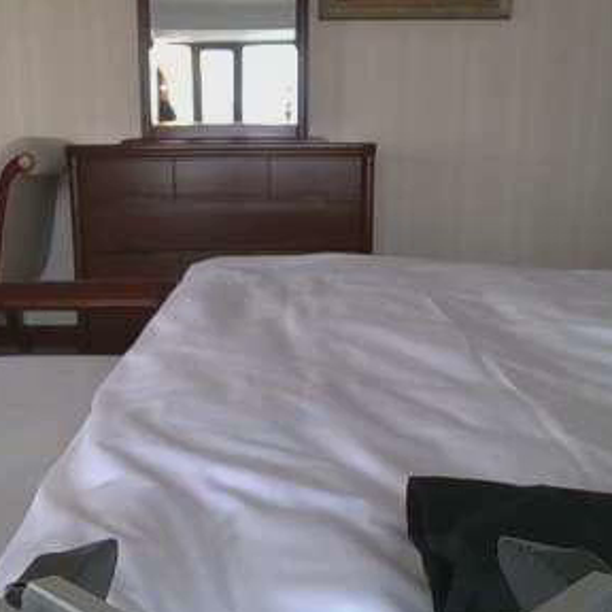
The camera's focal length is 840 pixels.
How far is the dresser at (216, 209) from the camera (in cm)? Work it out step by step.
Physical size: about 113.3 cm
Opposite edges: (73, 209), (370, 209)
Size in pixels = 370 - 73 = 297 px
Depth = focal length * physical size / size in pixels = 840 * 113.3 / 297 = 320.4 cm
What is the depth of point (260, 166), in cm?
316.7
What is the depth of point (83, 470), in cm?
63.8
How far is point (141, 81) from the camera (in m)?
3.477
